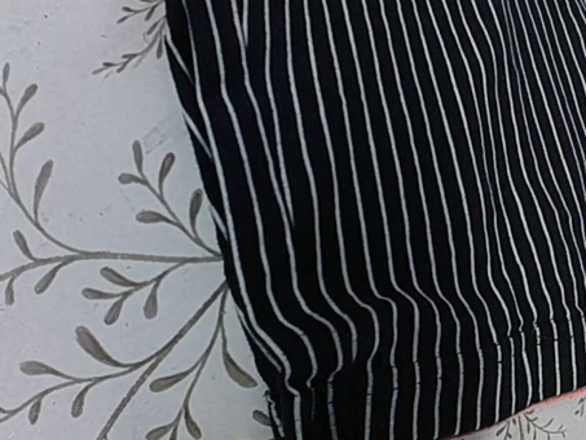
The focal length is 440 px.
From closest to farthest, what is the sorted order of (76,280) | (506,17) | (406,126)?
1. (76,280)
2. (406,126)
3. (506,17)

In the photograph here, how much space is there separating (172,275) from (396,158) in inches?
2.45

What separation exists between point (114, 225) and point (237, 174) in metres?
0.030

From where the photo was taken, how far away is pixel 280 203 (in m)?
0.100

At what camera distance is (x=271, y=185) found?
0.101 metres

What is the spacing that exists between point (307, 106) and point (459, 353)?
73 millimetres

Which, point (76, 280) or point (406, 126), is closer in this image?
point (76, 280)

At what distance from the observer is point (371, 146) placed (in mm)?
109

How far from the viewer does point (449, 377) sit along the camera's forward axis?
0.102 meters

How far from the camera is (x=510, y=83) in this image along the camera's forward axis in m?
0.129

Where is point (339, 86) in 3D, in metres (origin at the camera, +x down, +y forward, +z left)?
(-0.034, 0.109, -0.012)

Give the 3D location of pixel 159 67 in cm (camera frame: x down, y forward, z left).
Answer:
(-3.8, 10.2, 3.3)

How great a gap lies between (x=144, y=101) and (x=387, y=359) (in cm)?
8.4

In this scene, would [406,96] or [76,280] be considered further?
[406,96]

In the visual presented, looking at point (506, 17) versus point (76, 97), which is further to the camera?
point (506, 17)

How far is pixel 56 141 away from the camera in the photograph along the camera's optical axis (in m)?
0.092

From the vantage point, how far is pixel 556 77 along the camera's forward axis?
138mm

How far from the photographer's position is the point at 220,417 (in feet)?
0.311

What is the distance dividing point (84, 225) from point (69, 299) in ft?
0.055

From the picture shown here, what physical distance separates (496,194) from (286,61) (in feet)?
0.230

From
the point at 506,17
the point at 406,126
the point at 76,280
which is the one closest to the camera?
the point at 76,280

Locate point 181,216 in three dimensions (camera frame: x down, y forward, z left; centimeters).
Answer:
(-0.1, 9.9, 2.5)

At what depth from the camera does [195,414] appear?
0.305 ft
